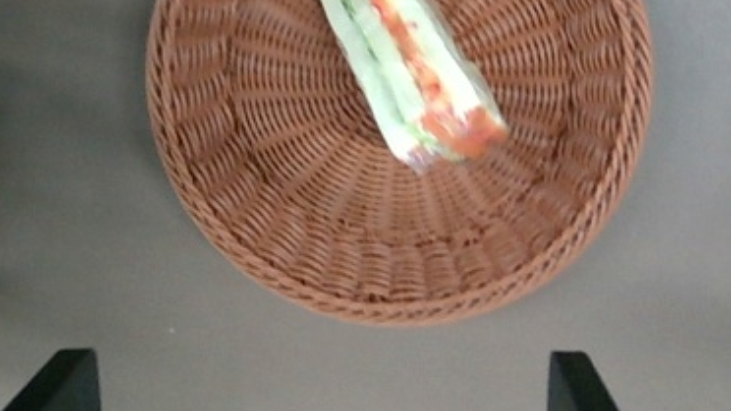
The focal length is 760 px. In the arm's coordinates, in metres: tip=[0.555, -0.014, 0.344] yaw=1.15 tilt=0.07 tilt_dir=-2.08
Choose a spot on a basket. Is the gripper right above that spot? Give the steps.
Basket: at (278, 164)
Spot straight below the gripper: (392, 152)
Error right in the picture ~ -0.082 m
Error up in the picture ~ -0.032 m
Picture right, in the arm's axes = (cos(yaw), sin(yaw)) = (cos(1.15), sin(1.15)) = (0.408, 0.913)
Picture up, in the arm's axes = (-sin(yaw), cos(yaw)) = (-0.913, 0.408)
Move = error right * picture right + error up * picture up = -0.082 * (0.408, 0.913) + (-0.032) * (-0.913, 0.408) = (-0.004, -0.088) m
New position = tip + move = (0.555, -0.014) + (-0.004, -0.088) = (0.551, -0.102) m
Distance to move = sqrt((-0.004)**2 + (-0.088)**2) = 0.088 m
Lined up (within 0.02 m)? 0.088 >= 0.02, so no
